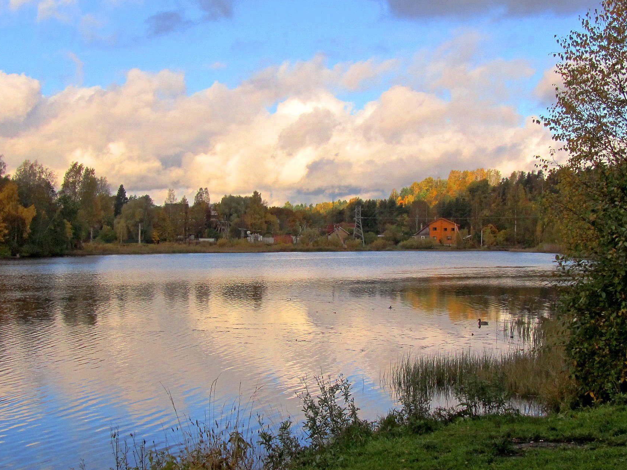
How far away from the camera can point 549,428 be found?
9267mm

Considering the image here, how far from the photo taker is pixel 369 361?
19.1m

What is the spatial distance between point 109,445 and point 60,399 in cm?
381

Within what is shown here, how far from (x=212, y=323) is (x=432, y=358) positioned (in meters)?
11.9

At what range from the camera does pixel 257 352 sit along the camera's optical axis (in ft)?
66.9

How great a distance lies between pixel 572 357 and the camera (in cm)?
1168

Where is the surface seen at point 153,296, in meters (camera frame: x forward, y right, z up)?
(39.58, -9.72, -3.74)

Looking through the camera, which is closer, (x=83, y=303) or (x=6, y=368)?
(x=6, y=368)

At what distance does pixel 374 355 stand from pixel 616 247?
32.8ft

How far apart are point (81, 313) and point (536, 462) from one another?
26729mm

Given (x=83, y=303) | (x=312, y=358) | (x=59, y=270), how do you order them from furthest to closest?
(x=59, y=270) > (x=83, y=303) > (x=312, y=358)

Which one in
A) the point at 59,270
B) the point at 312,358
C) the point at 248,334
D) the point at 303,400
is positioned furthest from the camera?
the point at 59,270

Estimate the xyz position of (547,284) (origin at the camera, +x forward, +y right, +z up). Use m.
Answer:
(46.32, 16.05, -3.50)

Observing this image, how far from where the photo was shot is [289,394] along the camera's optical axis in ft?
48.3

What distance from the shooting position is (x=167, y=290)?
43688mm

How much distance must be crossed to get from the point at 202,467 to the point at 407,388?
950cm

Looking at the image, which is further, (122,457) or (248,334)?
(248,334)

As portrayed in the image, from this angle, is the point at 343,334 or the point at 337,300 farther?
the point at 337,300

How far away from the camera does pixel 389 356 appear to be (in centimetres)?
1991

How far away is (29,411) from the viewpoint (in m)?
13.1

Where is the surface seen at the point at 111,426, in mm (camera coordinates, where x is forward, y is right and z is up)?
(12120, -3812, -3605)

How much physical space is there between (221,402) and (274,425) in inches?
108

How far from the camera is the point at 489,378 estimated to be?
14.6m
